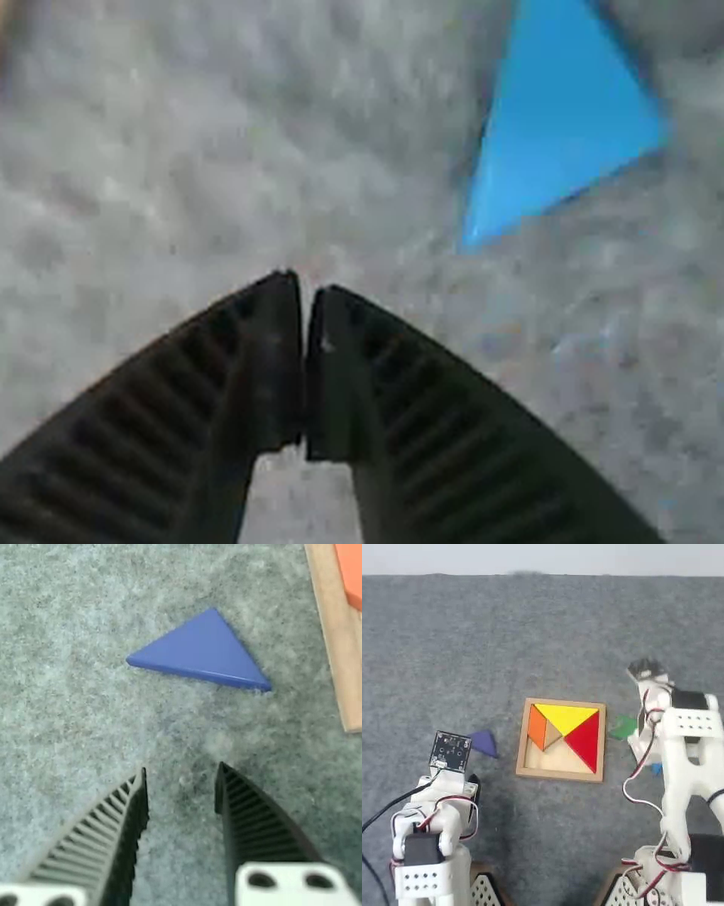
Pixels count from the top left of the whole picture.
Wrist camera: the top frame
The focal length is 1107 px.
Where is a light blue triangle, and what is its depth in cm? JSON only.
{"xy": [561, 101], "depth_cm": 15.0}
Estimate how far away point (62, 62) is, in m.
0.160
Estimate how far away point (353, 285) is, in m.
0.175
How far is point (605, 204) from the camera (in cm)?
16.7
